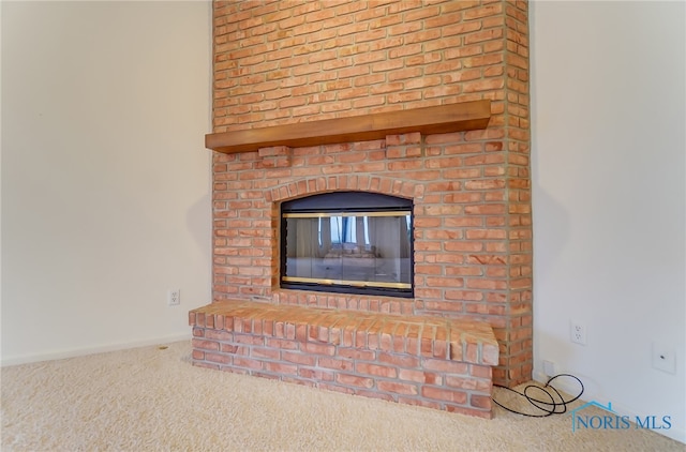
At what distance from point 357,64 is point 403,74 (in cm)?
30

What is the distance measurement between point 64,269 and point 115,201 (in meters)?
0.53

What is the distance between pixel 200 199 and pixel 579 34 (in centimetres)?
258

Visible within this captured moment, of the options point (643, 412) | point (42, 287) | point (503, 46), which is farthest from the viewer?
point (42, 287)

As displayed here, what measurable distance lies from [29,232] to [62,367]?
87 cm

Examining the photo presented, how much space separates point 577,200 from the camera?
5.32 feet

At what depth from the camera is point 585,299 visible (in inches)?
63.1

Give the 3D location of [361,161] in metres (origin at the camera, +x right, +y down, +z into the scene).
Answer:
(0.12, -0.41, 1.99)

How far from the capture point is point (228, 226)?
2.33 metres

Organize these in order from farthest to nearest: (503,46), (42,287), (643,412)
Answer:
(42,287)
(503,46)
(643,412)

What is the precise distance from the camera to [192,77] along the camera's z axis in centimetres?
247

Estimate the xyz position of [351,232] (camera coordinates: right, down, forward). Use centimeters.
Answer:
(6, 5, 218)

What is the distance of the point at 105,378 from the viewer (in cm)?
181

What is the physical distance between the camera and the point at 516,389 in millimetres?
1688

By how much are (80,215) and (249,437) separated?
187 centimetres

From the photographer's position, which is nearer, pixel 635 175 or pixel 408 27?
pixel 635 175

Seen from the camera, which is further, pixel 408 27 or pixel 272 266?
pixel 272 266

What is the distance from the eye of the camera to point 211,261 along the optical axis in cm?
249

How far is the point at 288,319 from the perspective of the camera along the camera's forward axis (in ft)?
6.00

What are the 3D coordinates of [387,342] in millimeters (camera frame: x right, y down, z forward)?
(221, 577, 1579)

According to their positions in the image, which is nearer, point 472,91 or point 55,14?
point 472,91

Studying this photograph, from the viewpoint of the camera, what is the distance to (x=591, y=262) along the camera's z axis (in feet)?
5.18

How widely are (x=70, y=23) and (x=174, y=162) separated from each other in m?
1.06
